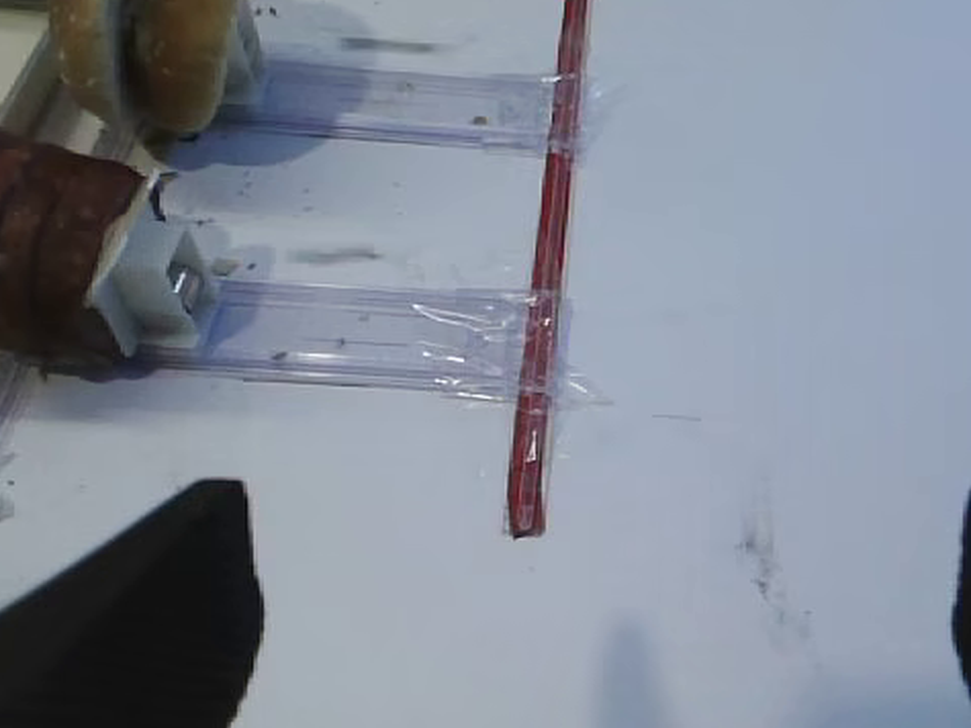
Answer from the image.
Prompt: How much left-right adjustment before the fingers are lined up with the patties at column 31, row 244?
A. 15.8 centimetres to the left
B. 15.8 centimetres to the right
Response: A

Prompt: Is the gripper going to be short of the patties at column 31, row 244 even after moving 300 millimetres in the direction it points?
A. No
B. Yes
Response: A

